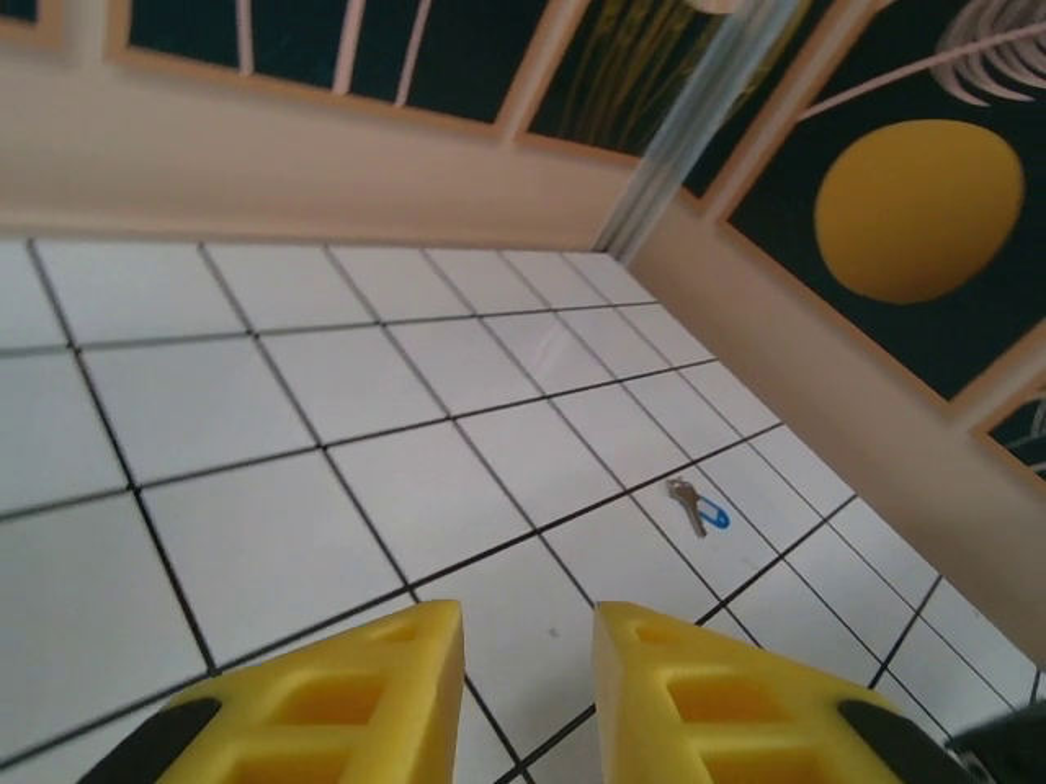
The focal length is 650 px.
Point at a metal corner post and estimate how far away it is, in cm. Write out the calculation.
Location: (695, 123)
Edges: (672, 108), (712, 135)
Apparent span = √((712 − 672)² + (135 − 108)²) = 48 px
Real span ≈ 5.8 cm
Depth = focal length × real span / apparent span = 650 × 5.8 / 48 = 78.5 cm
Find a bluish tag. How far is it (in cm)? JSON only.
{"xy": [705, 507], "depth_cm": 50.8}
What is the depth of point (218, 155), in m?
0.462
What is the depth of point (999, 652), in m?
0.552
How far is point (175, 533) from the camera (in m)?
0.299
